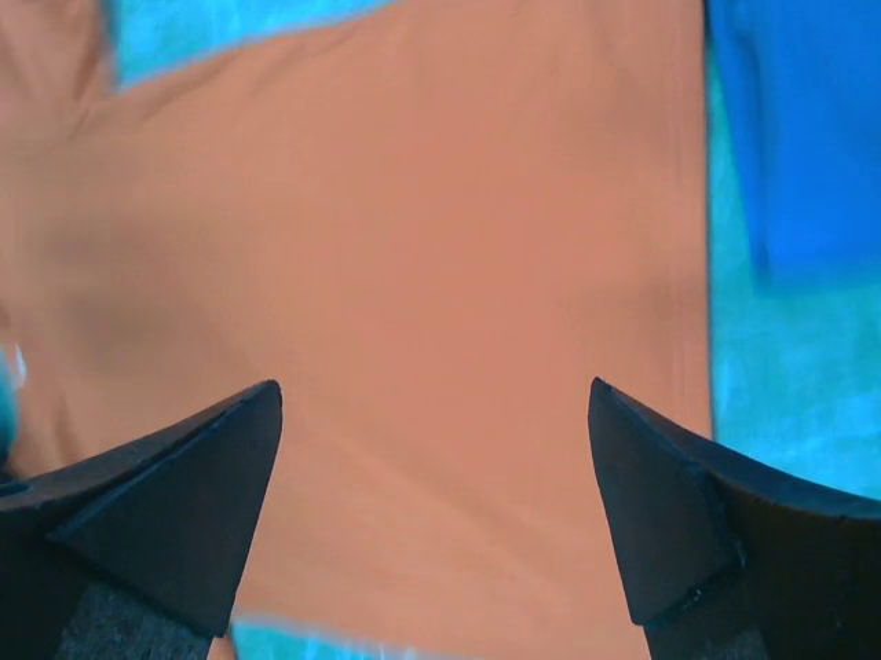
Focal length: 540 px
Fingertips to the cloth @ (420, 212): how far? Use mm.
210
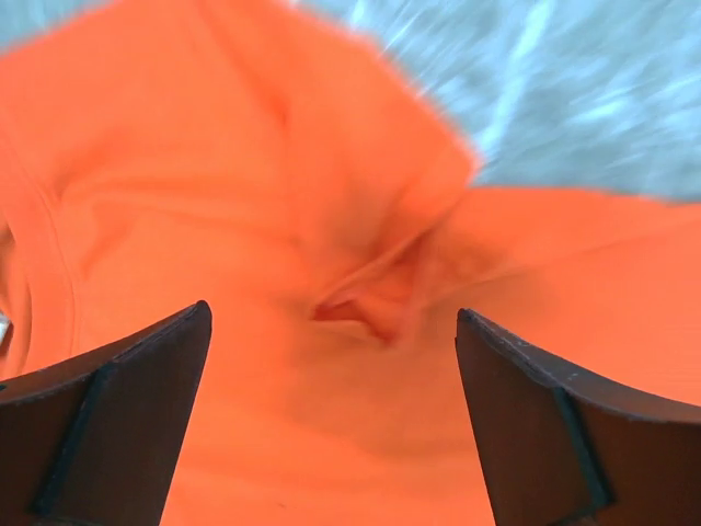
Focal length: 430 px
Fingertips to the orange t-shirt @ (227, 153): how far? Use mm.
118
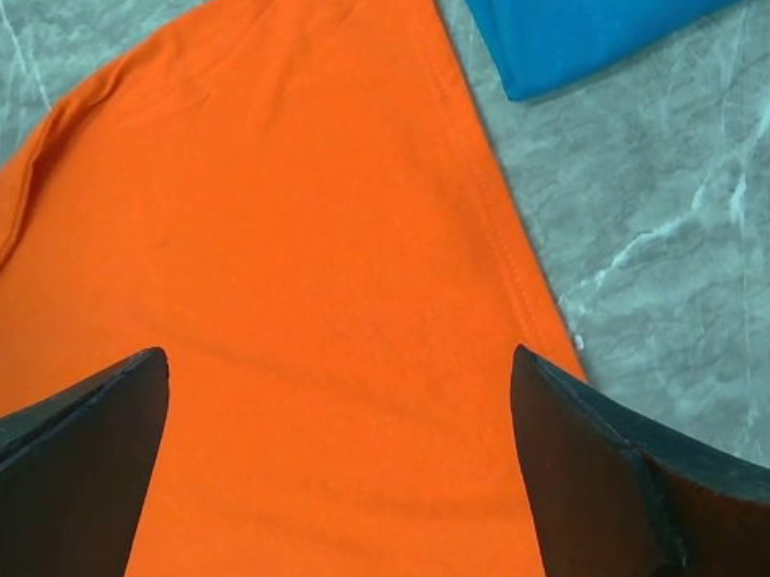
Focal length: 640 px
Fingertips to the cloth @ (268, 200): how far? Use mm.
212
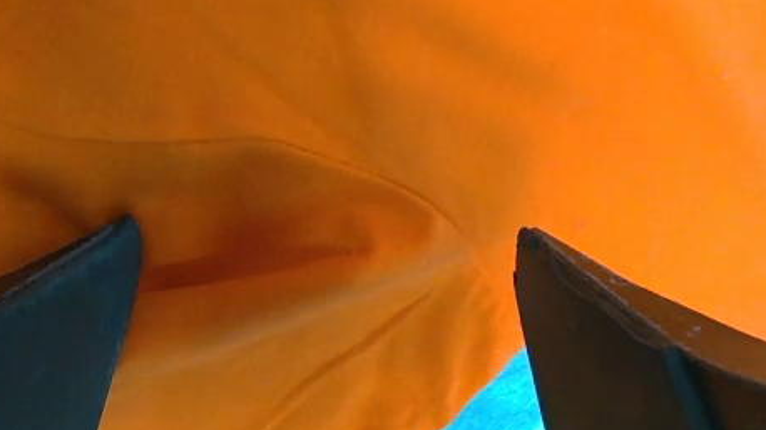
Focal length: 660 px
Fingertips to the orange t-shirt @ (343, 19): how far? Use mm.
51
